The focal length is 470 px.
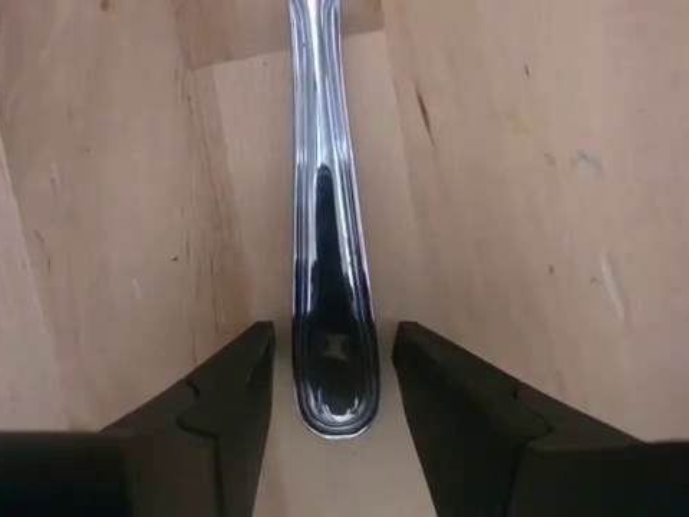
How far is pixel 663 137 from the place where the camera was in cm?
10.5

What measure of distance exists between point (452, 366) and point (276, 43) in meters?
0.07

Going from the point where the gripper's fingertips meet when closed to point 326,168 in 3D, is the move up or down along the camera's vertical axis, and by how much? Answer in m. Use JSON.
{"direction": "up", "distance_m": 0.038}

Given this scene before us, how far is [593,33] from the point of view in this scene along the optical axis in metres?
0.10

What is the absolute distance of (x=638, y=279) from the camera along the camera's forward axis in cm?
10.8

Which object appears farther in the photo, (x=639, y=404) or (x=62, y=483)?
(x=639, y=404)

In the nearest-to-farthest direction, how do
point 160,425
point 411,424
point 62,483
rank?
1. point 62,483
2. point 160,425
3. point 411,424

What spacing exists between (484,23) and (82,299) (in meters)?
0.11

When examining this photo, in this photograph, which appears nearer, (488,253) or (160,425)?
(160,425)

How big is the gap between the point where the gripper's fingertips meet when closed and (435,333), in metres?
0.02

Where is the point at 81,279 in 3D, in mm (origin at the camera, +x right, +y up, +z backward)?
(-60, -5, -99)

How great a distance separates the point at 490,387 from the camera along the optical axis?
75mm

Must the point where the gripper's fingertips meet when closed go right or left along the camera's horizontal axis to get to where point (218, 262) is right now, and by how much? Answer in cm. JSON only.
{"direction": "left", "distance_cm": 2.8}

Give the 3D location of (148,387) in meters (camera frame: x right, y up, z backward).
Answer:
(-0.045, -0.030, -0.103)

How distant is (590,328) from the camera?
0.11 meters

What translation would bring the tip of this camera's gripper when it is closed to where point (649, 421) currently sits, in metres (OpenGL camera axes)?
(0.069, -0.017, -0.001)

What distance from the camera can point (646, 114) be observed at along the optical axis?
0.10 metres

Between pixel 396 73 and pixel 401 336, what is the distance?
2.22 inches

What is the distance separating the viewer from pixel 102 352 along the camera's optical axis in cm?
10.1

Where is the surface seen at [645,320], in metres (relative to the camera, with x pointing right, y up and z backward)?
(0.066, -0.014, -0.109)

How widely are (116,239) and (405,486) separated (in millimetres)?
87

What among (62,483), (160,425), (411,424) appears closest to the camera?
(62,483)

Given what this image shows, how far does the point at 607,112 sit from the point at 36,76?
123 mm

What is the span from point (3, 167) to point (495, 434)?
111mm

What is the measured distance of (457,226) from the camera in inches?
4.09

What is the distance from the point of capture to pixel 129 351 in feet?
0.33
